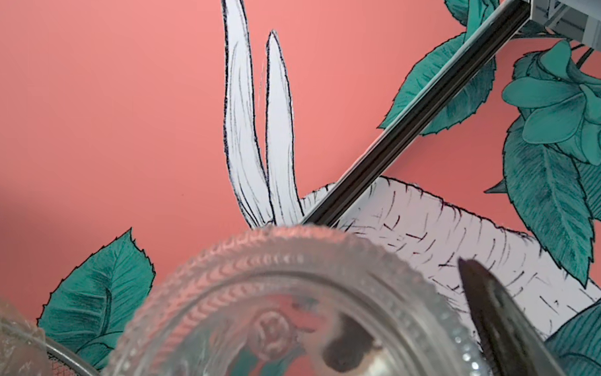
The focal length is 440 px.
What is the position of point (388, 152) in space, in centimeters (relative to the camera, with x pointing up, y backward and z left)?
(6.3, -80.1, -15.6)

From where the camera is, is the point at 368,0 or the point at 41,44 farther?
the point at 368,0

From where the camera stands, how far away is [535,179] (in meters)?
0.705

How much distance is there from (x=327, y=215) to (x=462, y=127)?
0.912ft

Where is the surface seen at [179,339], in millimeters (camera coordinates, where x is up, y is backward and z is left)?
(-26, -83, 23)

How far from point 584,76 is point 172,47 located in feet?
2.161

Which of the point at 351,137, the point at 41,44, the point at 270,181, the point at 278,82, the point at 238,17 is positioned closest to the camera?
the point at 41,44

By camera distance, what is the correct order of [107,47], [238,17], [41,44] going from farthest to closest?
1. [238,17]
2. [107,47]
3. [41,44]

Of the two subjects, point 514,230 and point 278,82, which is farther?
point 514,230

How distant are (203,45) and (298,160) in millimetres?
266

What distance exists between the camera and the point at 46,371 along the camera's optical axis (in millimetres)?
277

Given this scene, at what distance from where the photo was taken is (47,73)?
0.394 metres

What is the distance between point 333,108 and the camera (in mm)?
680

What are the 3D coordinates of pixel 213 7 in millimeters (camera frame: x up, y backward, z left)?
(181, -462, 93)

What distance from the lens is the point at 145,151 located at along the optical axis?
513 millimetres

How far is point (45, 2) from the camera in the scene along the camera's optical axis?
1.185 feet

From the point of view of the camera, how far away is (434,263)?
2.369ft

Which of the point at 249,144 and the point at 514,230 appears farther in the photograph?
the point at 514,230

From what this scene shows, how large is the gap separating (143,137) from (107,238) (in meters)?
0.139

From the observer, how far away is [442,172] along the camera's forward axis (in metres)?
0.768

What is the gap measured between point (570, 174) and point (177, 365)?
0.746 metres

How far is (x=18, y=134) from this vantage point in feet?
1.342

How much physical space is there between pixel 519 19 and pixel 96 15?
2.344 ft
